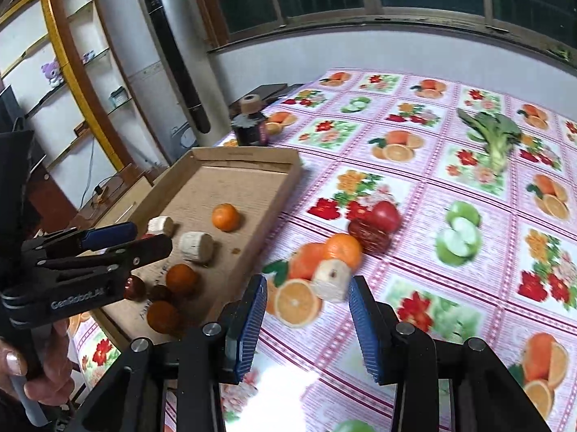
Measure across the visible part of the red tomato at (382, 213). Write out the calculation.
True size ≈ 3.2 cm
Edges: (372, 207), (399, 225)
Size in pixels = √((399 - 372)² + (225 - 207)²) = 32 px
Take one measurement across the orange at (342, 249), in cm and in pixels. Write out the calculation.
True size ≈ 3.5 cm
Edges: (326, 241), (362, 258)
Size in pixels = √((362 - 326)² + (258 - 241)²) = 40 px
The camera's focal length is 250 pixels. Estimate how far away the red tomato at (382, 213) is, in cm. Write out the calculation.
Distance = focal length × true size / size in pixels = 250 × 3.2 / 32 = 25.0 cm
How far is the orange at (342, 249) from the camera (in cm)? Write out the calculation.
Distance = focal length × true size / size in pixels = 250 × 3.5 / 40 = 21.9 cm
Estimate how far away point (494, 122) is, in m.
0.309
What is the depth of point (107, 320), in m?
0.218
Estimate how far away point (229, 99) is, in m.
2.018
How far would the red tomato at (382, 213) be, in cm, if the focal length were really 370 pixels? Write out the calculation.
Distance = focal length × true size / size in pixels = 370 × 3.2 / 32 = 37.0 cm
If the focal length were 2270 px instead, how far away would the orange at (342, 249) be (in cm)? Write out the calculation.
Distance = focal length × true size / size in pixels = 2270 × 3.5 / 40 = 198.6 cm
